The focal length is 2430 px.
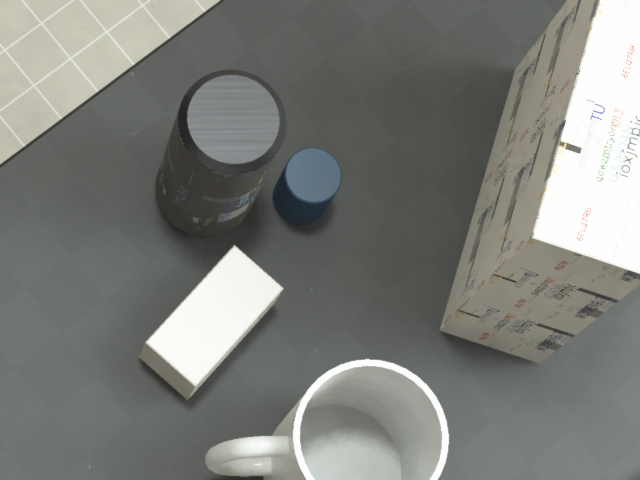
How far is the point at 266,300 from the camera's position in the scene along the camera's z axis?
1.254 m

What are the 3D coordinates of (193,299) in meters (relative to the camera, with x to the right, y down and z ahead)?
(-0.065, 0.031, 1.248)

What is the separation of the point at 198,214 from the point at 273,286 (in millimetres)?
54

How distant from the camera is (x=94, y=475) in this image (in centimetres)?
126.0

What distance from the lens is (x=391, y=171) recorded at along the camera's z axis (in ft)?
4.344

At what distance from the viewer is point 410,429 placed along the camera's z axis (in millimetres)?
1241

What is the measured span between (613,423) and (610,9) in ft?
0.884

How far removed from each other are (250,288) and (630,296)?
0.218m

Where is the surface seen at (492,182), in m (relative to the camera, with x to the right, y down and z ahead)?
(0.091, -0.030, 1.291)

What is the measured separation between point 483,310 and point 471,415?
79 millimetres

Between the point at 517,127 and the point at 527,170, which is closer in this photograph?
the point at 527,170

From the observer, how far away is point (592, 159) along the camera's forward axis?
3.669 ft

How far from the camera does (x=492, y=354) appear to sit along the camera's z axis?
4.291ft

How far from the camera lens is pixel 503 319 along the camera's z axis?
1249 millimetres

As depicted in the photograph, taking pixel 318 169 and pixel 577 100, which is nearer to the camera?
pixel 577 100

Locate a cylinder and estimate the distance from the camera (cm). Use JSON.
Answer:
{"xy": [307, 186], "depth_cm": 126.4}

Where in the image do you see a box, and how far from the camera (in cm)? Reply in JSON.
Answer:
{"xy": [210, 322], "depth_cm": 124.7}

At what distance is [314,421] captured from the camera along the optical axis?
1280 millimetres
